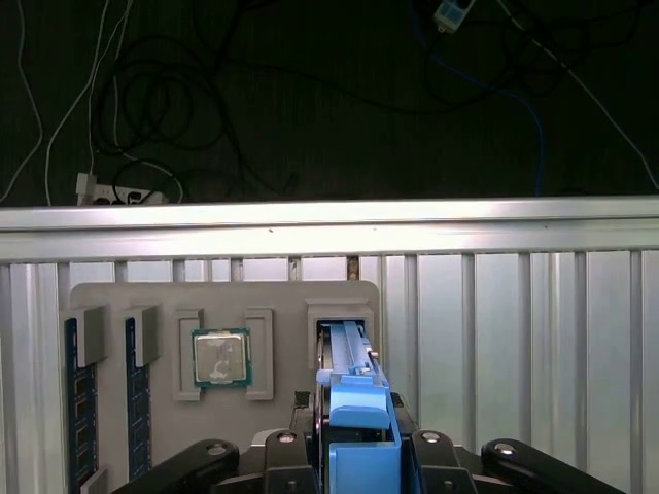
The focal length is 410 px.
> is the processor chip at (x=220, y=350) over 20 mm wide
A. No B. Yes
B
